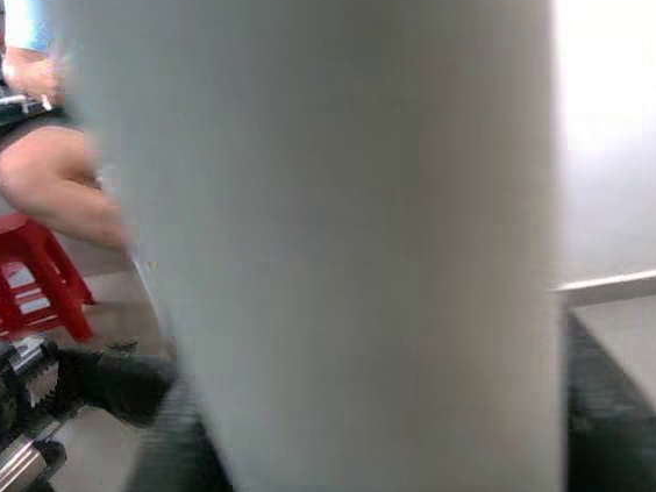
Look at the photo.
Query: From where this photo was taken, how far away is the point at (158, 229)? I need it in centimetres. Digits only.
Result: 6.2
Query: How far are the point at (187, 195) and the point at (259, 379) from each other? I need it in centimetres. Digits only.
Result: 2.7
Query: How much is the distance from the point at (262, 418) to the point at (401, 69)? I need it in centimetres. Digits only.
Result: 5.1
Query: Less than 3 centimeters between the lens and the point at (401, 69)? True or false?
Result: false
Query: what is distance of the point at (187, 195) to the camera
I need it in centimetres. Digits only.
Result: 5.8
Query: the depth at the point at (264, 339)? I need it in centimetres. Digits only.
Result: 6.3
